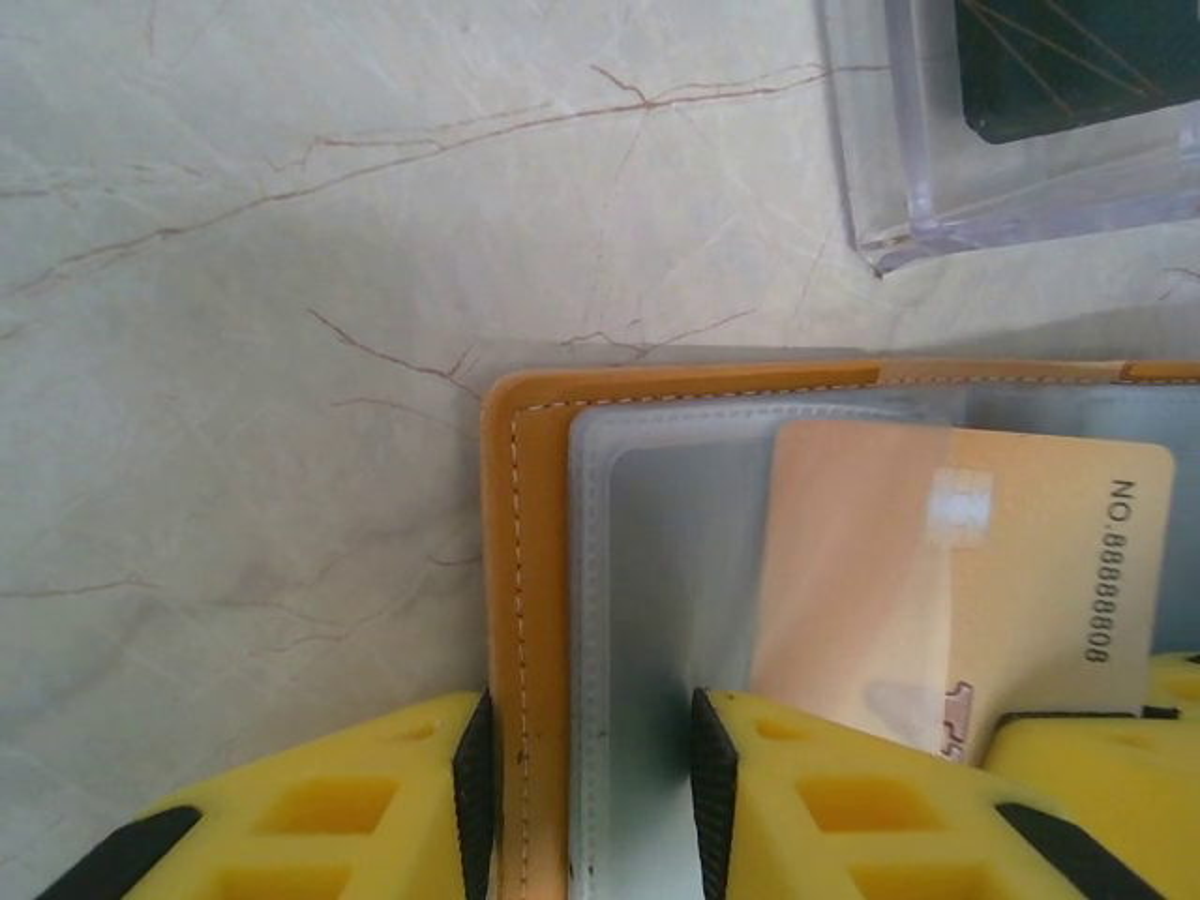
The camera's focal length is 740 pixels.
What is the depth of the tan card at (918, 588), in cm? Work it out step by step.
Actual size: about 5.3 cm
Opposite edges: (763, 574), (1153, 611)
Size in the image = sqrt((1153 - 763)^2 + (611 - 574)^2) = 392 px
Distance from the camera = focal length * actual size / size in the image = 740 * 5.3 / 392 = 10.0 cm
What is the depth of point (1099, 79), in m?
0.087
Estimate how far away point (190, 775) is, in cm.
8.1
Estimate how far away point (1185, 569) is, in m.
0.113
